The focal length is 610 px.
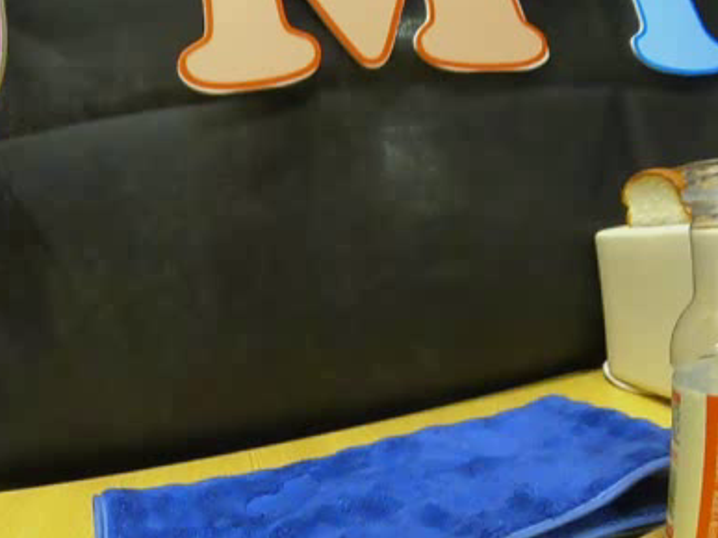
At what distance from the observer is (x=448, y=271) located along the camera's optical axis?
0.518 meters

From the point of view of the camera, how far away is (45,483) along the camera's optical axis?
18.13 inches

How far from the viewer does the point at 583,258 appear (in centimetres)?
55.2

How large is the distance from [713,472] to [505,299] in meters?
0.363

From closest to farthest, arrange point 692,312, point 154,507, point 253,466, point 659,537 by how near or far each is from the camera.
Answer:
point 692,312, point 659,537, point 154,507, point 253,466

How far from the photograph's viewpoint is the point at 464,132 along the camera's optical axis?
19.89 inches

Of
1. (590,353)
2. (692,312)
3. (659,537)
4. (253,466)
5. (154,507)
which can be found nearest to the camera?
(692,312)

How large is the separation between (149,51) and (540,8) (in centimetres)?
36.7

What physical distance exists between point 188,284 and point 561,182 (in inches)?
13.88

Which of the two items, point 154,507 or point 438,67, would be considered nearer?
point 154,507

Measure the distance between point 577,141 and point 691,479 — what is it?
0.429 meters

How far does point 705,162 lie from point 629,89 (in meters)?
0.419

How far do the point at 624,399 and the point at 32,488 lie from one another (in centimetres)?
53.4

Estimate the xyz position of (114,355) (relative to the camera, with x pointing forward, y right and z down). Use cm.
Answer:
(46.2, -20.5, 7.8)

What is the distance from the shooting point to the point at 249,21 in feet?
1.452

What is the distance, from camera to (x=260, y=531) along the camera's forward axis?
27.5 centimetres

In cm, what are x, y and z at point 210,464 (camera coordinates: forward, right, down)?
(46.9, -12.7, 18.8)

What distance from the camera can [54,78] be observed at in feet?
1.370

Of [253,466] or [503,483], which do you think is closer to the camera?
[503,483]

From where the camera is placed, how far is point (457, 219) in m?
0.513

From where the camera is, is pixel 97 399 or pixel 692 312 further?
pixel 97 399

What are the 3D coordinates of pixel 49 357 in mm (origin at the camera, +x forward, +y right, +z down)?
(449, -262, 78)

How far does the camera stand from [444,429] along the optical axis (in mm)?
373
